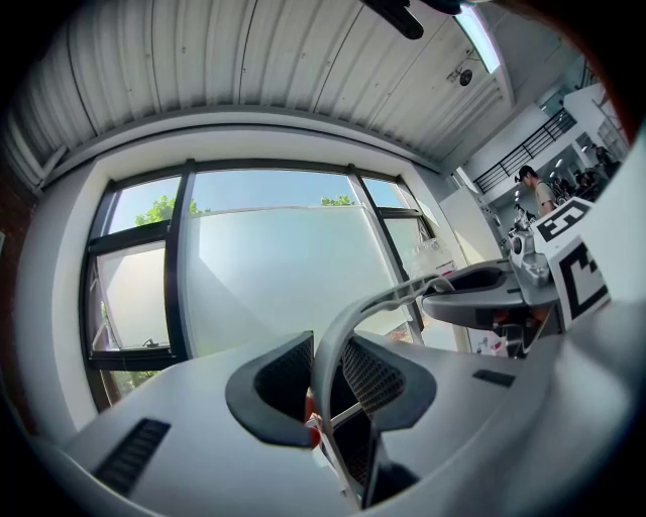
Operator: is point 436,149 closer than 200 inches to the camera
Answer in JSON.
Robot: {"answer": true}
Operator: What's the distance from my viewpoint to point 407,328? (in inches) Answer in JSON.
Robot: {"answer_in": 47.3}
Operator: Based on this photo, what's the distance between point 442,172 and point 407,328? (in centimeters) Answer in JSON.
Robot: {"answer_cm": 306.4}
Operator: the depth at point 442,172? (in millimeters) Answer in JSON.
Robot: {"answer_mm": 2364}
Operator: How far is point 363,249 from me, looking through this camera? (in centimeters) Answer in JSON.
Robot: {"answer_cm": 133.9}
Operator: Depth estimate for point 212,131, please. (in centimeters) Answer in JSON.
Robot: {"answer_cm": 82.7}
